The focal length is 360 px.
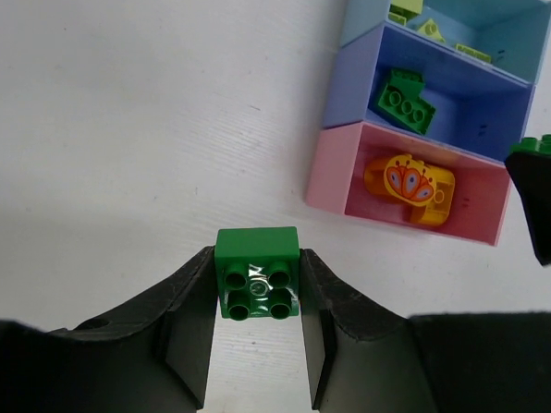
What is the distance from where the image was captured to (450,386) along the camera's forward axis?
31 millimetres

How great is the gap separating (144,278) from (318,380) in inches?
9.68

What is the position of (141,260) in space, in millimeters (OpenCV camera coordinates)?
(-111, 45, 297)

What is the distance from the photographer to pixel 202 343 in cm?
11.0

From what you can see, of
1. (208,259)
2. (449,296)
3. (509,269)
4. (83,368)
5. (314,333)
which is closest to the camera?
(83,368)

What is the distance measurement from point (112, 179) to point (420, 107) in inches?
11.48

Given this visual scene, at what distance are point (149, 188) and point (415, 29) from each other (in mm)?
296

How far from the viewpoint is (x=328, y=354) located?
0.233ft

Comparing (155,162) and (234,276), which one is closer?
(234,276)

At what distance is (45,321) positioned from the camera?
276mm

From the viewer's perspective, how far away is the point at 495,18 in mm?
361

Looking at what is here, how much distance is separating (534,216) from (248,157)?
0.215 m

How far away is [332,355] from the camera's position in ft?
0.215

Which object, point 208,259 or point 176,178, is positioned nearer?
point 208,259

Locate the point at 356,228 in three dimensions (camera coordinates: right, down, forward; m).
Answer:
(0.081, 0.023, 0.365)

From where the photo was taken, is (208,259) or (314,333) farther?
(208,259)

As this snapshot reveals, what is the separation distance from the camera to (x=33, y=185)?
266 mm

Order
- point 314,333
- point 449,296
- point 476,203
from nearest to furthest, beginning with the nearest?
point 314,333 < point 476,203 < point 449,296

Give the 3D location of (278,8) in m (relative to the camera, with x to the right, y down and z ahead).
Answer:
(0.003, -0.171, 0.317)

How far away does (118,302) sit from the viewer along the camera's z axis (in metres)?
0.294

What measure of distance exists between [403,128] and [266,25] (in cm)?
16.5

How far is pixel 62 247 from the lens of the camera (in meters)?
0.276

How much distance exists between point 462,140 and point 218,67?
0.262m
